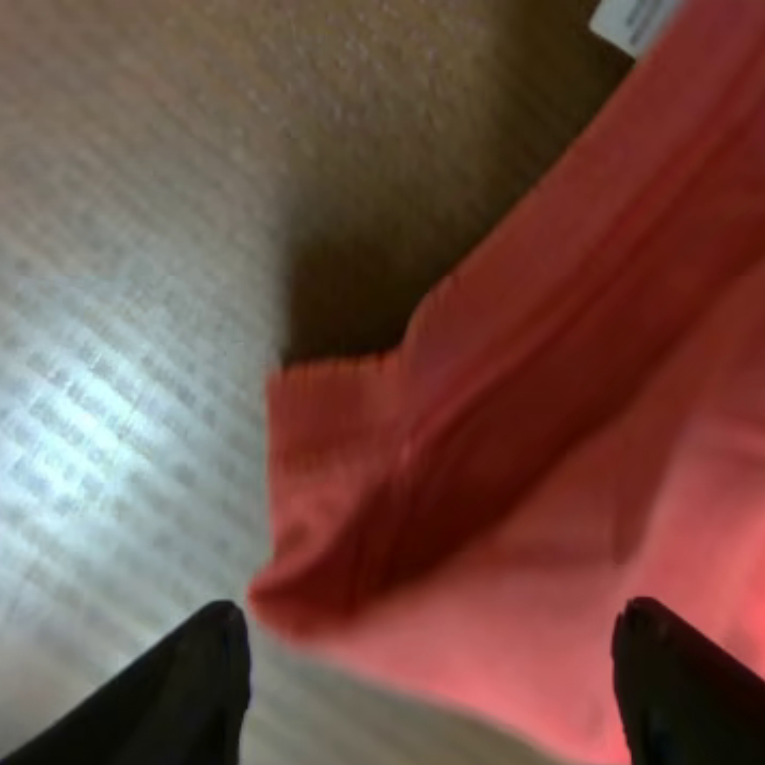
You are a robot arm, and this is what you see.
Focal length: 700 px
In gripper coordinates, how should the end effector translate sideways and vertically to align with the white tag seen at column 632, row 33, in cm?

3.5 to the right and 7.5 up

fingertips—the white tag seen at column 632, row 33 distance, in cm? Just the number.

10.6

